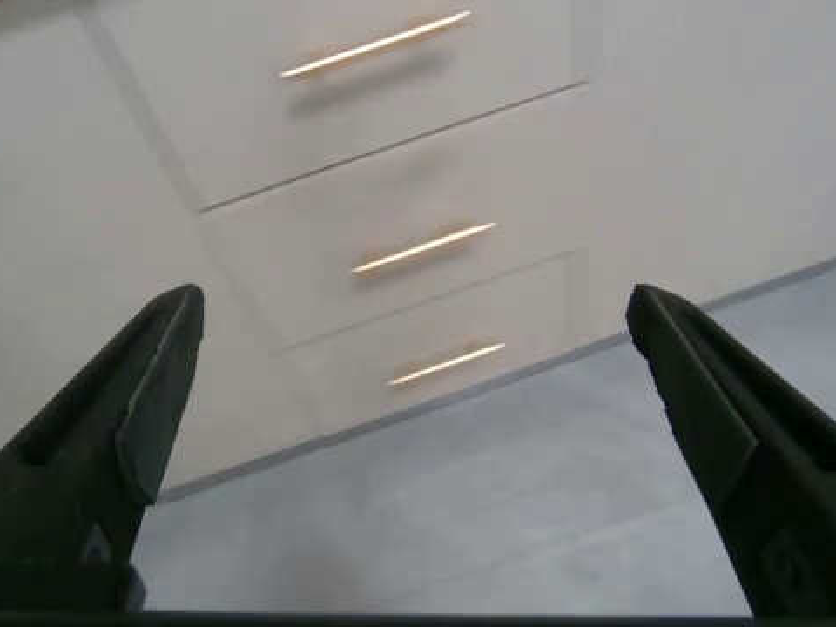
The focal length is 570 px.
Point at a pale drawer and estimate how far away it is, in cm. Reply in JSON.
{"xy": [490, 173], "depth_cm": 61.8}
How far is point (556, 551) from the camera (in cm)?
75.8
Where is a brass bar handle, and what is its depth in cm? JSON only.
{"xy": [373, 263], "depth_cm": 65.6}
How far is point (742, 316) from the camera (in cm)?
90.4
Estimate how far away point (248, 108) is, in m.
0.490
